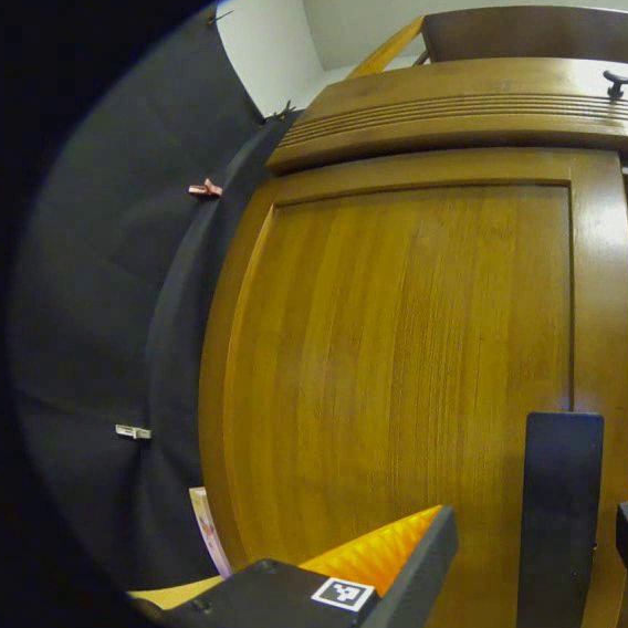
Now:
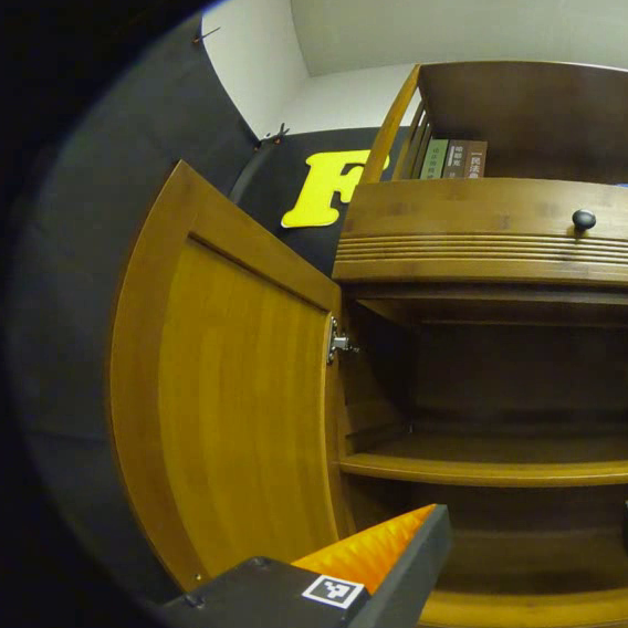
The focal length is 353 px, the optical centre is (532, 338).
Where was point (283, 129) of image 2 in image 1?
[289, 106]
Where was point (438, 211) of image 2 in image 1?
[418, 85]
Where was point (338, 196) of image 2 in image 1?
hidden
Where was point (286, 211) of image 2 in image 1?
hidden
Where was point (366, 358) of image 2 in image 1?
hidden
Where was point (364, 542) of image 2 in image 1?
on the gripper
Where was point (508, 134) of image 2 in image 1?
hidden
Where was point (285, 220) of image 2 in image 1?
hidden
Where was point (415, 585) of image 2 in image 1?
on the gripper
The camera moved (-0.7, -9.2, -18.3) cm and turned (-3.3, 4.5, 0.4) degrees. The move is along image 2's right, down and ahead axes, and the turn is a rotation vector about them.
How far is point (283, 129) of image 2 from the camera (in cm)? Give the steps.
Match in image 1: (289, 106)
Lens distortion: too large to triangulate
Depth ~ 87.8 cm
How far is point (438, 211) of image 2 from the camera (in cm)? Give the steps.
Match in image 1: (418, 85)
Lens distortion: too large to triangulate
Depth ~ 38.0 cm
